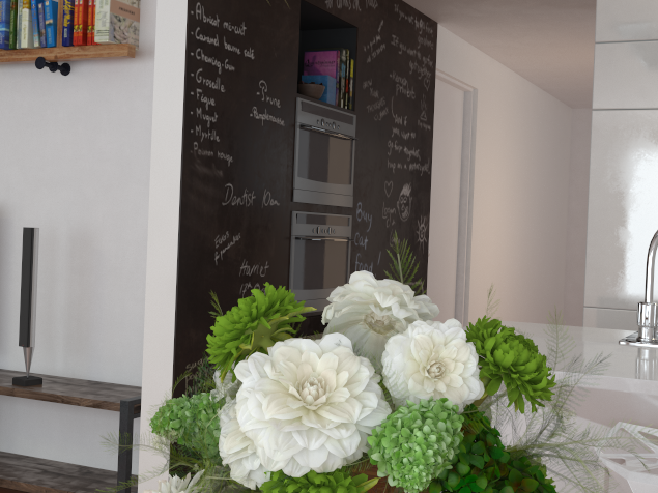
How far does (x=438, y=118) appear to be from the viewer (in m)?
5.90

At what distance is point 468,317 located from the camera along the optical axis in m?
6.32

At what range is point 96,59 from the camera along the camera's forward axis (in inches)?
163

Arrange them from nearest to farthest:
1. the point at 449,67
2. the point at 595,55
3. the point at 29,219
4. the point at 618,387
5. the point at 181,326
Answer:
the point at 618,387 < the point at 181,326 < the point at 595,55 < the point at 29,219 < the point at 449,67

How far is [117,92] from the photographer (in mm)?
4226

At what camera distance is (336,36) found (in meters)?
4.66

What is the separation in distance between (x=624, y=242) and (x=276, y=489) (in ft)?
12.3

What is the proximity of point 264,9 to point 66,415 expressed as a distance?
207 centimetres

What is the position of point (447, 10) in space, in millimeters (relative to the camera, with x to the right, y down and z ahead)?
(679, -1356, 5242)

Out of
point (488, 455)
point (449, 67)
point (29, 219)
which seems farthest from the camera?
point (449, 67)

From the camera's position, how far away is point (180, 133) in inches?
134

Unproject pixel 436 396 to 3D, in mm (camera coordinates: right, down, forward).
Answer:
(75, 104, 636)

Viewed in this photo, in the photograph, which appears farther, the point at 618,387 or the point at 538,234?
the point at 538,234

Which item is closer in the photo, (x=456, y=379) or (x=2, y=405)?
(x=456, y=379)

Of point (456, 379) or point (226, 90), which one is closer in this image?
point (456, 379)

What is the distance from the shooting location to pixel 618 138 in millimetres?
4123

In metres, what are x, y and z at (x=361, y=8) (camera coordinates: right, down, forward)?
(0.16, -1.20, 4.62)

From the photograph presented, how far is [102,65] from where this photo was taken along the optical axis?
427 cm

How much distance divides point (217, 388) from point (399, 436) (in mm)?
154

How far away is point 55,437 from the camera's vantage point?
4383mm

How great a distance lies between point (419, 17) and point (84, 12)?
2.00 m

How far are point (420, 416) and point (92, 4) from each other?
385 centimetres

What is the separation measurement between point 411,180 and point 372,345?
182 inches
